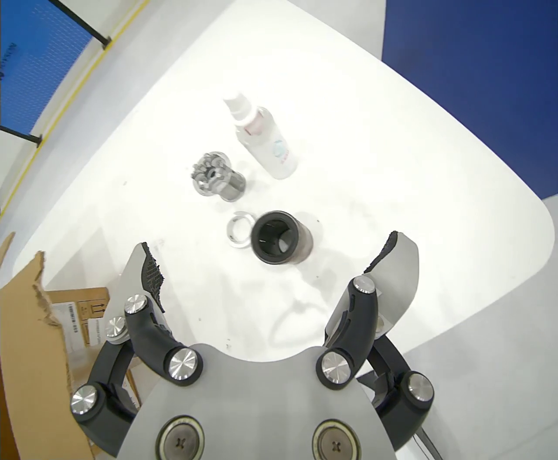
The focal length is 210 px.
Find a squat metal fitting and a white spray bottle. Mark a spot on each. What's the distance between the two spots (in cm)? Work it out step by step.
Squat metal fitting: pixel (217, 175), depth ≈ 24.4 cm
White spray bottle: pixel (263, 139), depth ≈ 19.5 cm
Difference in the image plane ≈ 5.9 cm
Depth difference = 24.4 − 19.5 = 4.9 cm
Total distance = √(difference in the image plane² + depth difference²) = √(5.9² + 4.9²) = 7.7 cm
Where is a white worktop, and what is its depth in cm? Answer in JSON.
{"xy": [392, 153], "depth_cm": 22.8}
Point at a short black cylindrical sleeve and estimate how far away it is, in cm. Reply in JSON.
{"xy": [282, 240], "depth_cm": 25.8}
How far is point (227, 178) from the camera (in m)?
0.248
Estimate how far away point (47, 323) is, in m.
0.202
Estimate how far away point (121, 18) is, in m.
1.838
